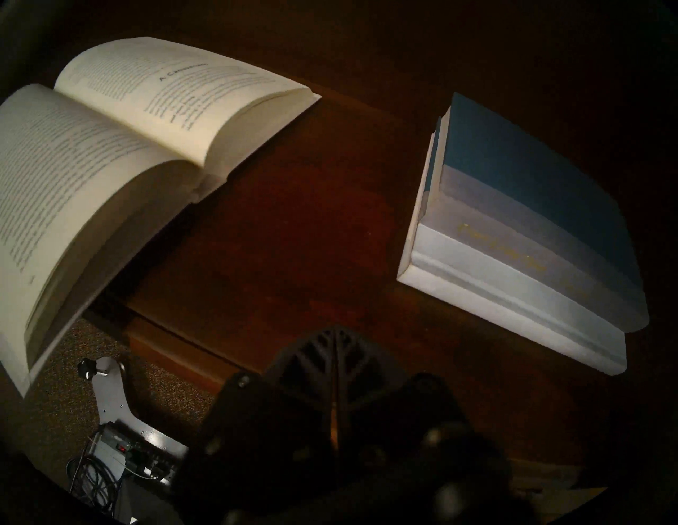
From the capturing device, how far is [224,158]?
17.2cm

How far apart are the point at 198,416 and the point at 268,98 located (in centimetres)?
88.7

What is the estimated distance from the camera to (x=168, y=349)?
0.13 m

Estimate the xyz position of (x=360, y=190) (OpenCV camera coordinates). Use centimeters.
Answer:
(2.1, -5.7, 20.7)

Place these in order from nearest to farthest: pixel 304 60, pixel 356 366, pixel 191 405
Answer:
pixel 356 366 → pixel 304 60 → pixel 191 405

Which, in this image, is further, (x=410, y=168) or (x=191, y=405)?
(x=191, y=405)

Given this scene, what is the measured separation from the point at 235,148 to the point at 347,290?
0.13m

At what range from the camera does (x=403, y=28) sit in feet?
0.67

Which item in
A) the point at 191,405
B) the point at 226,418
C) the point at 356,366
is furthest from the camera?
the point at 191,405

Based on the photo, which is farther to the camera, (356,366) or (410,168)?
(410,168)

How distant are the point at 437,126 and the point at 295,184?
6.61 inches

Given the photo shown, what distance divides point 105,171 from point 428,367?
208 millimetres

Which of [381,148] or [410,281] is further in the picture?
[381,148]

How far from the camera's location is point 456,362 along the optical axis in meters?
0.16

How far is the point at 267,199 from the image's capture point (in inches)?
7.23

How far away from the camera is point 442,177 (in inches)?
6.30

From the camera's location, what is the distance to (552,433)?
145 mm

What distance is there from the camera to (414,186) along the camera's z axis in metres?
0.22

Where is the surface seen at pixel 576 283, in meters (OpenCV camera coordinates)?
(0.179, 0.017, 0.163)

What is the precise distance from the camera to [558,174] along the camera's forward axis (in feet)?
0.68

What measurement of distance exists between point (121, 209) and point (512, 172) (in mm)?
258

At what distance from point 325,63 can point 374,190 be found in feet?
0.54

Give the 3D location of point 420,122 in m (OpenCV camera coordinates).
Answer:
(0.095, -0.153, 0.271)
